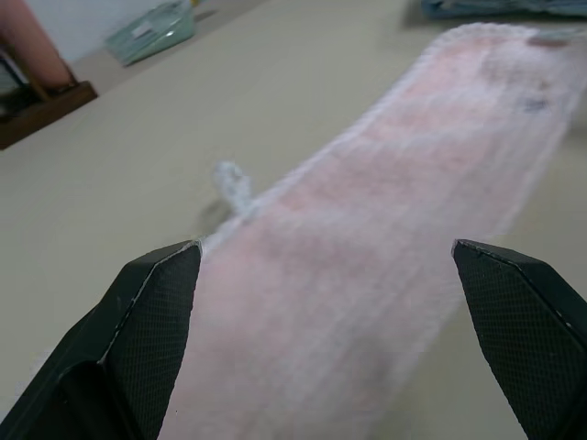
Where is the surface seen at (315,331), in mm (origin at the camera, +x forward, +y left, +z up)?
(149, -9, -45)

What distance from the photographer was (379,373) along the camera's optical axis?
13.4 centimetres

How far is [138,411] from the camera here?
62mm

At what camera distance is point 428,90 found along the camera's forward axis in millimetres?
267

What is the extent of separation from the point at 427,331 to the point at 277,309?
0.062 metres

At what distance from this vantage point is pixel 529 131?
0.212 m

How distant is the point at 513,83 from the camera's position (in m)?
0.250

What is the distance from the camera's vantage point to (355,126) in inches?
10.01

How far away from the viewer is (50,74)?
1.315 ft

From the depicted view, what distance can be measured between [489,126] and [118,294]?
0.749 feet

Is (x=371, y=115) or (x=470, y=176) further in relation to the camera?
(x=371, y=115)

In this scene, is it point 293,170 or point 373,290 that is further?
point 293,170

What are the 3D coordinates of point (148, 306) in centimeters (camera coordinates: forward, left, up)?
(6.8, 2.7, -1.6)

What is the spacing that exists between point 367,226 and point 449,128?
0.098 m

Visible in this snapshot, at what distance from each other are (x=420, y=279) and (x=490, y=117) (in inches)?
5.26

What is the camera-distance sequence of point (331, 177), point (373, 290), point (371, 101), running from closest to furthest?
point (373, 290)
point (331, 177)
point (371, 101)

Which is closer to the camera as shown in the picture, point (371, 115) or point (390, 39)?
point (371, 115)

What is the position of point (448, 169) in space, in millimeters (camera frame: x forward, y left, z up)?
(200, -85, 29)

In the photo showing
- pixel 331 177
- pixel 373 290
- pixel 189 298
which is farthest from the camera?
pixel 331 177

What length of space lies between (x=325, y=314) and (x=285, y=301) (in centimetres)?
1.9

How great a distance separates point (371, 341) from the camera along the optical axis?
14.3 centimetres

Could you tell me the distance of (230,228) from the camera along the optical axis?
0.664 feet

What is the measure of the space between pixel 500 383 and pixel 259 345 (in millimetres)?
93
